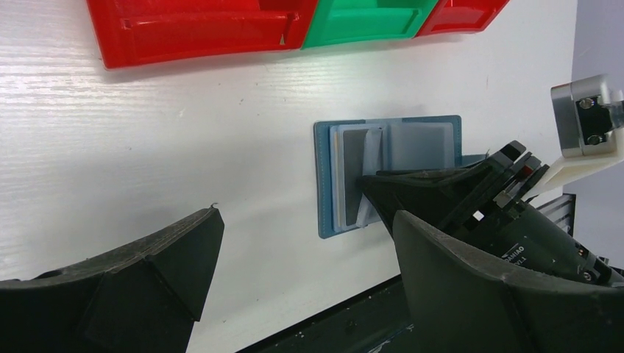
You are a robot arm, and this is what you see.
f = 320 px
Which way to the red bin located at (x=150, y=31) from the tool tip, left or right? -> left
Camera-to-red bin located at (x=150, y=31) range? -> 15.5 centimeters
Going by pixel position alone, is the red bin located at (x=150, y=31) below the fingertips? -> no
